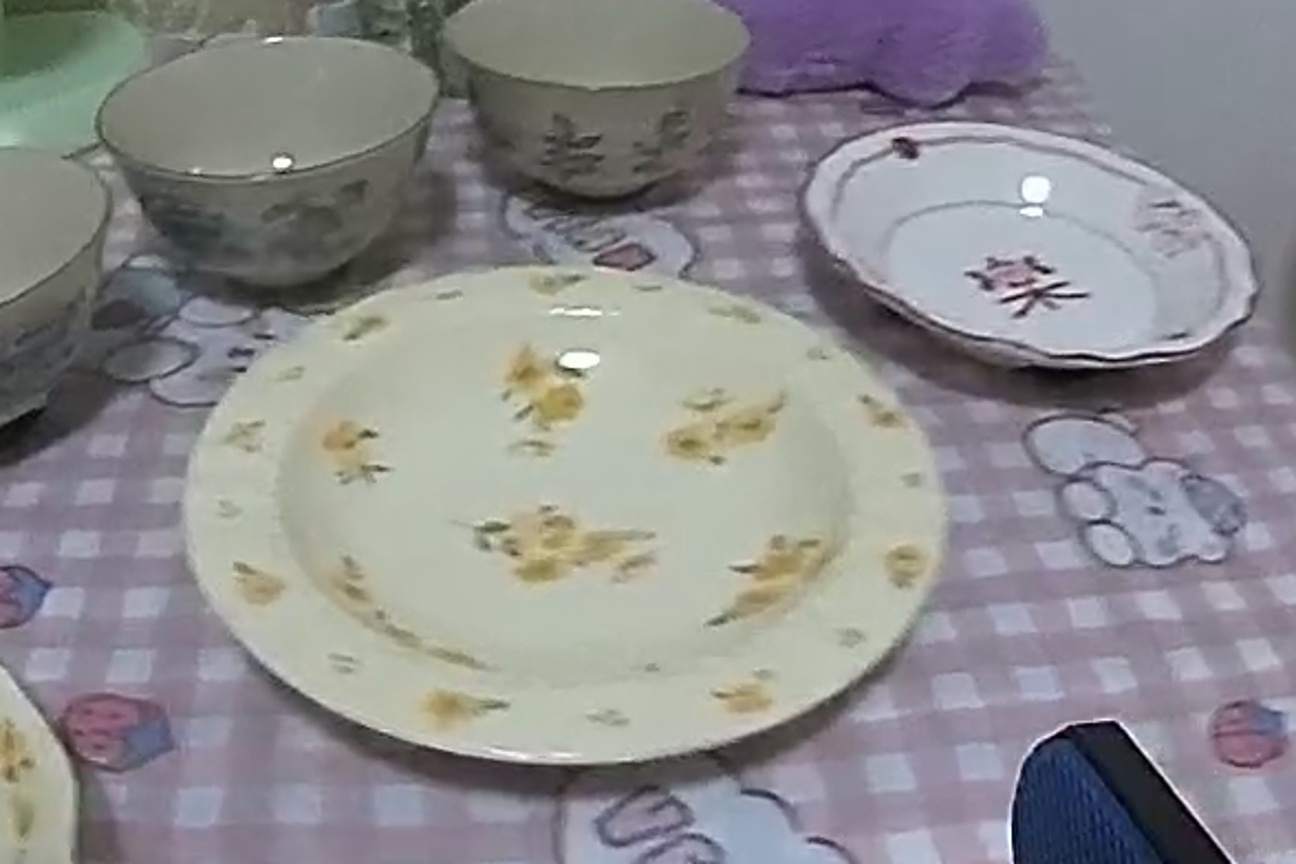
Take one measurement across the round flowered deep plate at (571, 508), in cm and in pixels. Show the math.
Actual span ≈ 20.1 cm
Edge pixels: (186, 491), (945, 543)
Span in the image = sqrt((945 - 186)^2 + (543 - 491)^2) = 761 px
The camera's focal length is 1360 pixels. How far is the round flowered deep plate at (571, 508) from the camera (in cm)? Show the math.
Distance = focal length * actual span / span in the image = 1360 * 20.1 / 761 = 35.9 cm
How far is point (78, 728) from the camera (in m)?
0.333
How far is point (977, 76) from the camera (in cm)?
62.2
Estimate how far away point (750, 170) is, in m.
0.574
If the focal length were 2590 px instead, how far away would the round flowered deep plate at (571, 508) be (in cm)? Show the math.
Distance = focal length * actual span / span in the image = 2590 * 20.1 / 761 = 68.4 cm
